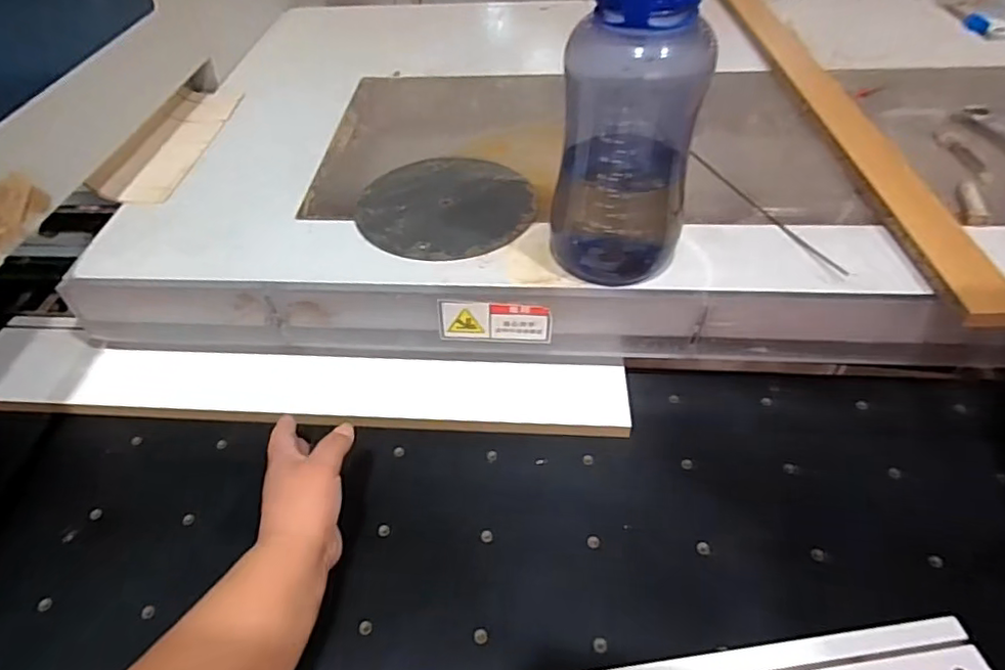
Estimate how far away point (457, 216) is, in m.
0.62
